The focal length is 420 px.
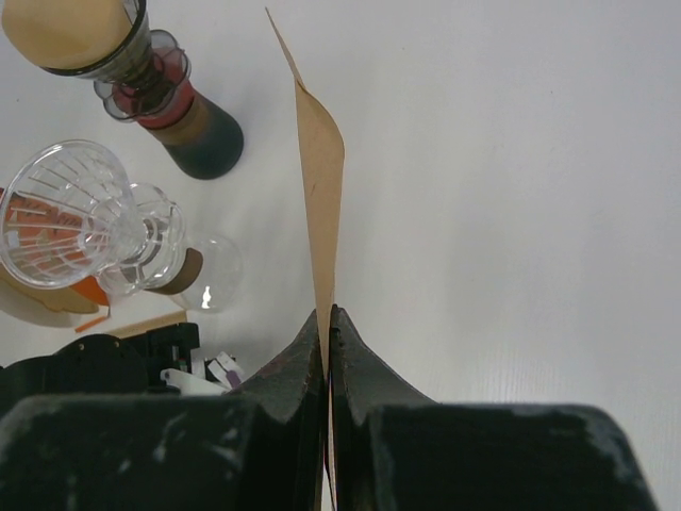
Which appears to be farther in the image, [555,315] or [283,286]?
[283,286]

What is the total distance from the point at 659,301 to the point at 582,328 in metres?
0.074

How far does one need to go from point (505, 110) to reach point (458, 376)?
29.4 centimetres

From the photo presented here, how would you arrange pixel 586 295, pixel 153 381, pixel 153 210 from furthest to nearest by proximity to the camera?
pixel 586 295 > pixel 153 210 > pixel 153 381

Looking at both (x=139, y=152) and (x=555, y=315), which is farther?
(x=139, y=152)

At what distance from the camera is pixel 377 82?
1.641 feet

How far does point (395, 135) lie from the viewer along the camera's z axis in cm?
47.9

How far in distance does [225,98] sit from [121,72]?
205 mm

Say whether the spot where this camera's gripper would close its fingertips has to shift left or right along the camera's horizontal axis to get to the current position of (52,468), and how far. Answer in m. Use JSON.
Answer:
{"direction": "left", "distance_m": 0.017}

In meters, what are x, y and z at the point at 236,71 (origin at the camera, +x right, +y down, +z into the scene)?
(-0.136, -0.245, 0.542)

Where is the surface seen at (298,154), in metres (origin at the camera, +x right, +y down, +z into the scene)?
(-0.050, -0.124, 0.496)

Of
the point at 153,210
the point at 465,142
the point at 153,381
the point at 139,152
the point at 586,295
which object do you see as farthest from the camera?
the point at 139,152

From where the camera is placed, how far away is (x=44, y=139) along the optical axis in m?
0.578

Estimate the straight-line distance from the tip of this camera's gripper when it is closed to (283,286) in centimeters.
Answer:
31.8

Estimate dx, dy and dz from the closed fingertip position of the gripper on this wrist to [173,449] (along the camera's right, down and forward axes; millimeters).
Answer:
(-9, -6, -118)

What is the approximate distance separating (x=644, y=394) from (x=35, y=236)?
522 millimetres

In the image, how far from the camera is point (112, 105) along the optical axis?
39.4 centimetres

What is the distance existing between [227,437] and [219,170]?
0.501 meters

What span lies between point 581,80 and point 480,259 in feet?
0.763

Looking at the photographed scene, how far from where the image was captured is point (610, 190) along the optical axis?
42.1 cm

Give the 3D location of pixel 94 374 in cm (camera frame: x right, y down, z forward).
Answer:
(-14.0, 6.5, 23.5)

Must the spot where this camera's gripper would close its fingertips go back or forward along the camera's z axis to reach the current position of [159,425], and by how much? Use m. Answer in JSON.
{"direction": "back", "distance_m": 0.117}

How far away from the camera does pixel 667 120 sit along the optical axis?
0.427 metres

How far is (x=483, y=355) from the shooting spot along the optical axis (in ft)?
1.335

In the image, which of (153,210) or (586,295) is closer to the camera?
(153,210)

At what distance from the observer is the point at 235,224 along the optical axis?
1.609 feet

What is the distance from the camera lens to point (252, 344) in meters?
0.453
